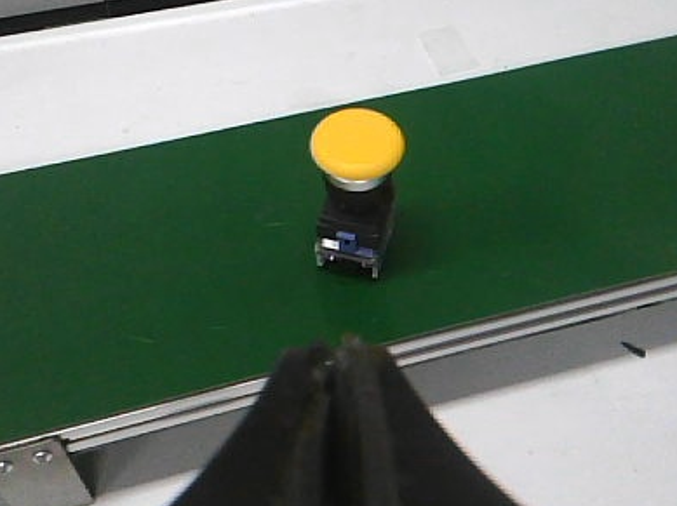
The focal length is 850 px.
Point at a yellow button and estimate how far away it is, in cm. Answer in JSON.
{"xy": [355, 141], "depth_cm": 34.1}
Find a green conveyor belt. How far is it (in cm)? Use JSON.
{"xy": [4, 308], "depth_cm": 38.5}
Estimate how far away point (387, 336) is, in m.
0.374
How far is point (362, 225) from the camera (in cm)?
35.7
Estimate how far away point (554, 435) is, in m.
0.418
